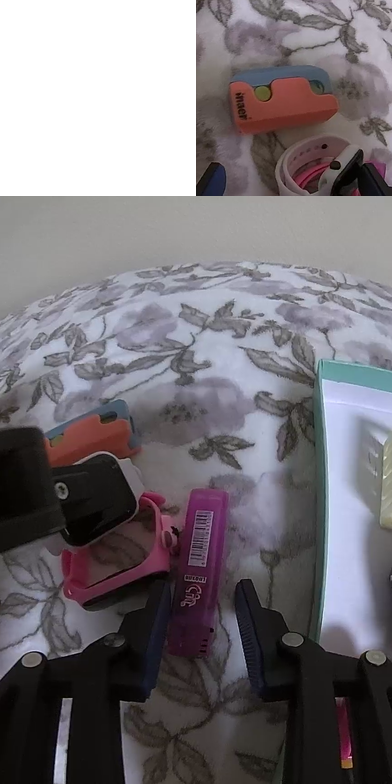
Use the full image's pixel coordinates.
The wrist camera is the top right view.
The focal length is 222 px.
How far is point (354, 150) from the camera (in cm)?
11.6
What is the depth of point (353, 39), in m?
0.194
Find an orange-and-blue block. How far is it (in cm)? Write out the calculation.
Position in the image: (283, 99)
Opposite edges: (277, 66), (288, 128)
Span in the image = √((288 - 277)² + (128 - 66)²) = 63 px
True span ≈ 4.1 cm
Depth = focal length × true span / span in the image = 222 × 4.1 / 63 = 14.4 cm
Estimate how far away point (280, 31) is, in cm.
17.3
